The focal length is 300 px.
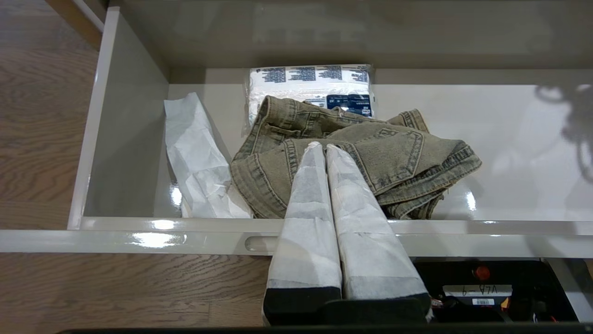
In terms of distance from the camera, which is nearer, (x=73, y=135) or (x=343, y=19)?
(x=343, y=19)

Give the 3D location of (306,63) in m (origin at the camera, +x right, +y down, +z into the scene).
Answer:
(0.013, -0.175, 0.492)

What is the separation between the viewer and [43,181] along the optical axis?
879mm

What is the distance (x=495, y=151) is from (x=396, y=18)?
0.266 m

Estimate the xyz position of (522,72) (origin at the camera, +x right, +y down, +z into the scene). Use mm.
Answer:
(382, -168, 513)

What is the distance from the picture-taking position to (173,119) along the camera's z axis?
1.542 feet

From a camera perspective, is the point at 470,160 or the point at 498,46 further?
the point at 498,46

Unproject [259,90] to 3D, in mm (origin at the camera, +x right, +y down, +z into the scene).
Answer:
(-60, -122, 461)

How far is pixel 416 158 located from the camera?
0.308 meters

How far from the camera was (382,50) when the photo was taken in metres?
0.459

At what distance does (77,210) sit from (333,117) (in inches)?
12.92

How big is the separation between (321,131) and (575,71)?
18.03 inches

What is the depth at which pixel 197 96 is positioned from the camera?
1.604ft

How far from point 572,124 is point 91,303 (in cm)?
112.7

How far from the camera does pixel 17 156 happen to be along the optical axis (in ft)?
2.951

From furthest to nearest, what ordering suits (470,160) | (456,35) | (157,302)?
1. (157,302)
2. (456,35)
3. (470,160)

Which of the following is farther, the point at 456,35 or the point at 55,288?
the point at 55,288

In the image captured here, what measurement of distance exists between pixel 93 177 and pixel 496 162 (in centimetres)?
56.0

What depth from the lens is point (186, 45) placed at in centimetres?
44.5

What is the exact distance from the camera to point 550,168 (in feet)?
1.559

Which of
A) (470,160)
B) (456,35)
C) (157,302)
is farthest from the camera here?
(157,302)

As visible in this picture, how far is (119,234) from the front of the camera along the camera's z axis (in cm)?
29.2

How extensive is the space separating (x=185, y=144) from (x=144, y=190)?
0.087 m
